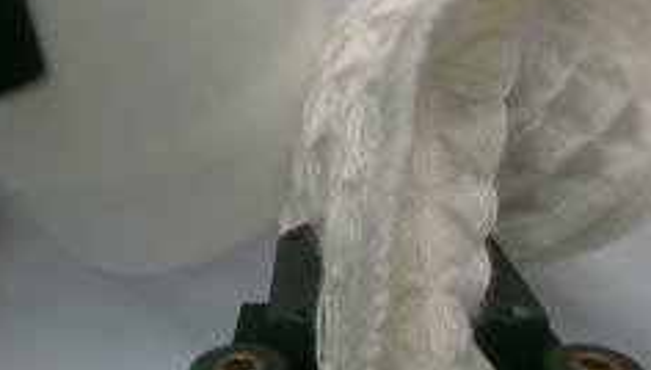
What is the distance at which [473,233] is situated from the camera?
8.2cm

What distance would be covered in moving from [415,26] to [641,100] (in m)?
0.057

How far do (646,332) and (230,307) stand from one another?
0.362ft

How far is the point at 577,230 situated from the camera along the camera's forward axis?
125 millimetres

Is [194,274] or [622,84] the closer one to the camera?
[622,84]

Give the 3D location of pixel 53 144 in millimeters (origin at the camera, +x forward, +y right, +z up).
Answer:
(137, -61, 9)

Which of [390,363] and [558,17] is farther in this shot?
[558,17]

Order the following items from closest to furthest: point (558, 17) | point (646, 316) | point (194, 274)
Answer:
point (558, 17) < point (646, 316) < point (194, 274)

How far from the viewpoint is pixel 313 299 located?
0.271 ft

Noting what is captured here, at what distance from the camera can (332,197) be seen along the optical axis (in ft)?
0.272

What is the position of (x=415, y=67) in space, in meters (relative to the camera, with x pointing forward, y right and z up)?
(0.079, 0.012, 0.015)

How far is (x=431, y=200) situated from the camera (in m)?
0.083

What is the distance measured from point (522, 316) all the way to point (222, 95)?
0.090m

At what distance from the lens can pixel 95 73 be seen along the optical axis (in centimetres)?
12.7

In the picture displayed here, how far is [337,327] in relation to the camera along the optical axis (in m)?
0.074

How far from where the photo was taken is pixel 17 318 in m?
0.188

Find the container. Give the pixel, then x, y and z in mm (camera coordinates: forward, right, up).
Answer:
(150,86), at (133, -38, 21)

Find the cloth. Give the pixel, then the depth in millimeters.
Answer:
(467, 186), 86 millimeters

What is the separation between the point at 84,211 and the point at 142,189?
0.018 meters
